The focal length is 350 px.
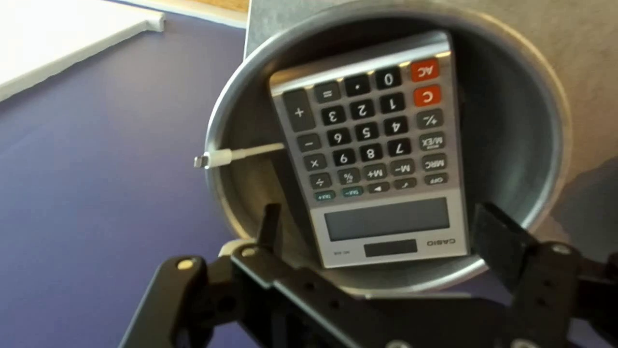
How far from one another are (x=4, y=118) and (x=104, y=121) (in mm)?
99

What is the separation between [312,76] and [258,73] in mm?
35

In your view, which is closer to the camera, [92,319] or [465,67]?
[465,67]

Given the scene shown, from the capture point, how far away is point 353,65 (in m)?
0.194

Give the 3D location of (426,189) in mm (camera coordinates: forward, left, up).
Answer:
(228, -74, -8)

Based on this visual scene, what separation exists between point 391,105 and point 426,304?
0.432ft

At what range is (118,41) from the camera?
25.01 inches

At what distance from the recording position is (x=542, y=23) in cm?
21.2

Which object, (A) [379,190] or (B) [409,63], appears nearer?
(B) [409,63]

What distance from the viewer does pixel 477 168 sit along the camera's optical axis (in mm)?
233

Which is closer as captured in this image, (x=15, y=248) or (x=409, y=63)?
(x=409, y=63)

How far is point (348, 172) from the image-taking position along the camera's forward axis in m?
0.228

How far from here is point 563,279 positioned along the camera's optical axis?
93 mm

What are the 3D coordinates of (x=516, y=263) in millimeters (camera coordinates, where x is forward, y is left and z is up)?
(127, -74, -31)

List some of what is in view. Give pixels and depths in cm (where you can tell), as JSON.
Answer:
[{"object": "calculator", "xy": [374, 155], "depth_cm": 21.9}, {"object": "white cable", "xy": [219, 158]}, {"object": "silver bowl", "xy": [506, 125], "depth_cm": 20.8}]

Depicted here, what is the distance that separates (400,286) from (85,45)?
0.598m

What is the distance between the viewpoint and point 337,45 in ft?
0.627

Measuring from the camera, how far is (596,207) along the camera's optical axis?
0.931 feet
